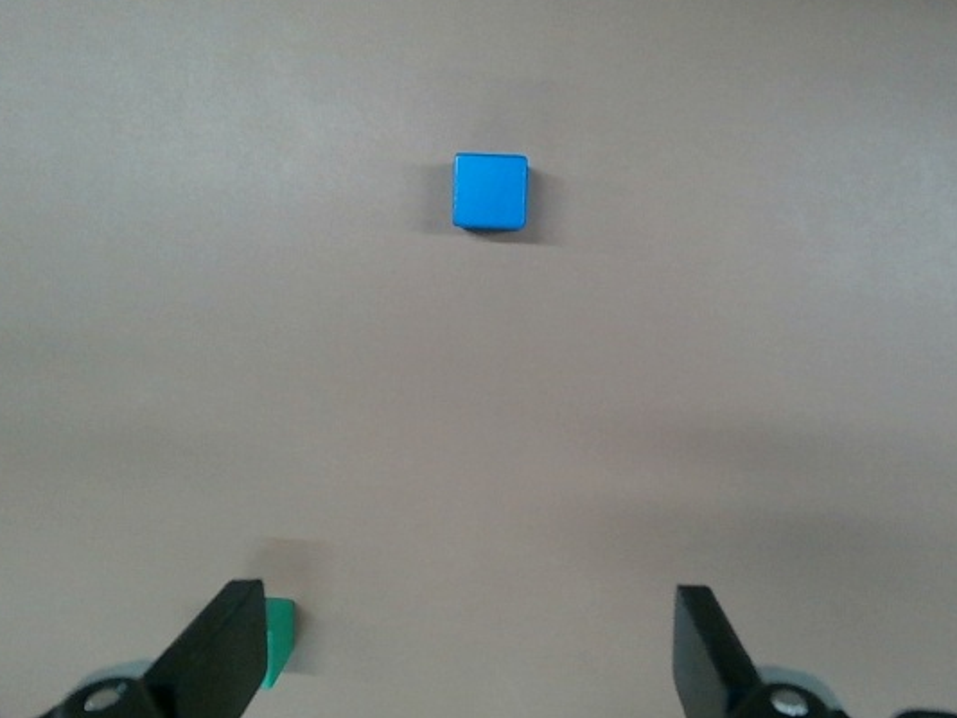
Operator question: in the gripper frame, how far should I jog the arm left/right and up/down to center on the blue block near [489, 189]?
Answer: 1.0 cm to the left, 13.2 cm up
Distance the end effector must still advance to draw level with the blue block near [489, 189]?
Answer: 33.2 cm
